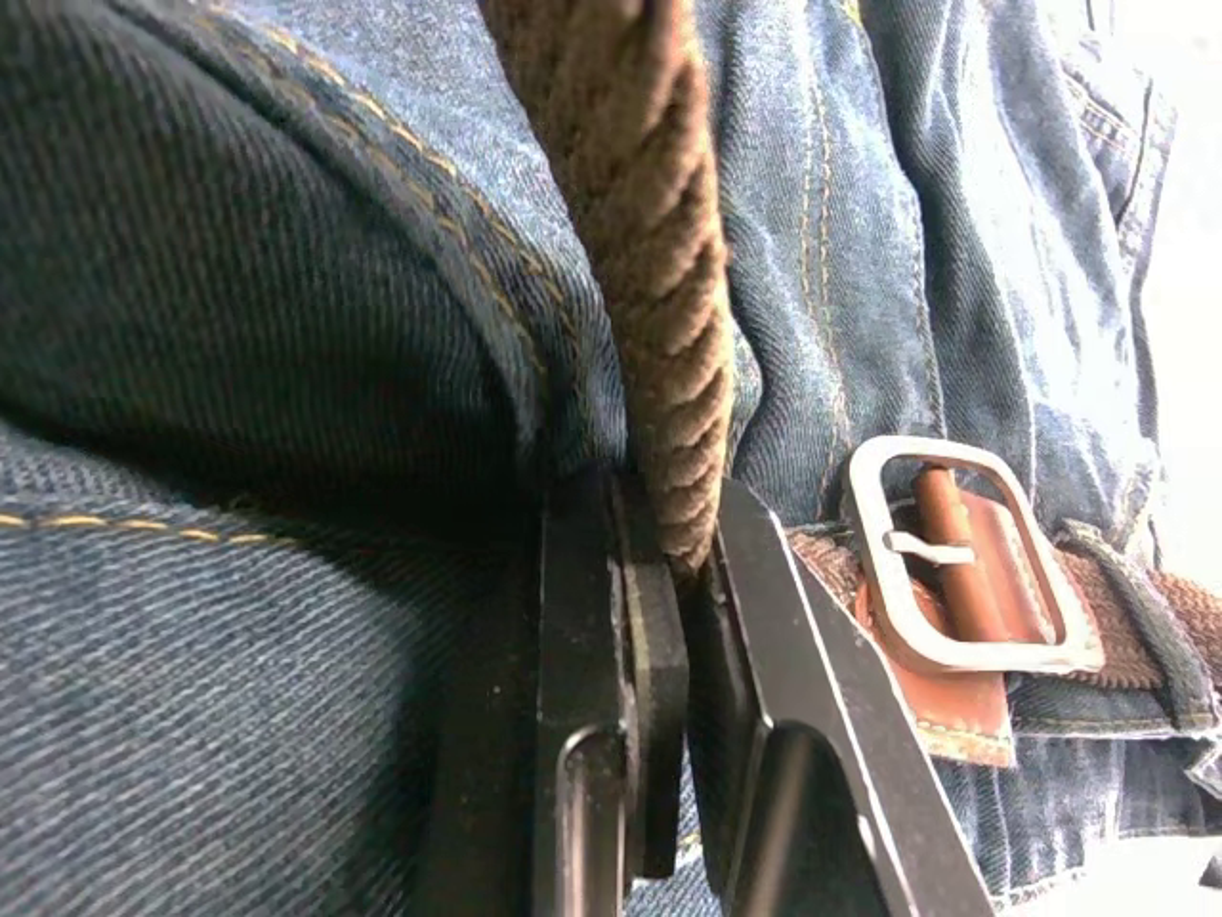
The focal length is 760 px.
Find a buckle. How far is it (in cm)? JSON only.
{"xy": [1072, 650], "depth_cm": 11.5}
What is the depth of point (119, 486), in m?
0.069
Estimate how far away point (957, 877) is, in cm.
5.2
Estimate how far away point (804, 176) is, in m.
0.130
